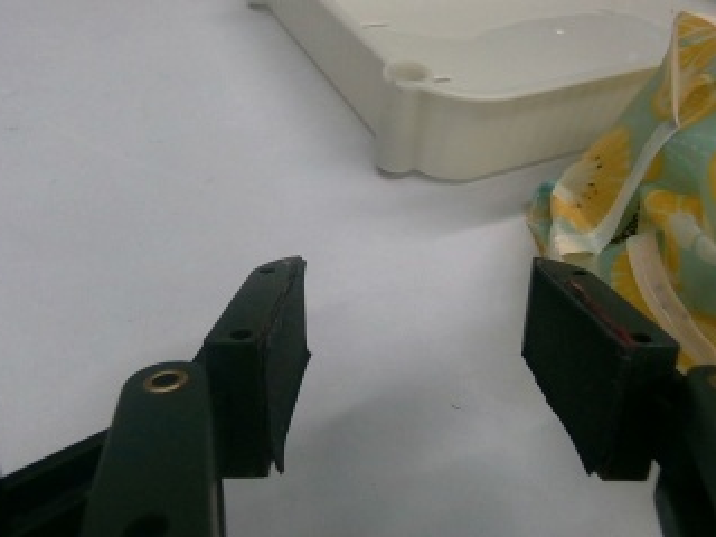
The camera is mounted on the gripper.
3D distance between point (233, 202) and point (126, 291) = 1.9 inches
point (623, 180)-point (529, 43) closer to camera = Point (623, 180)
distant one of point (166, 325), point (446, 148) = Point (446, 148)
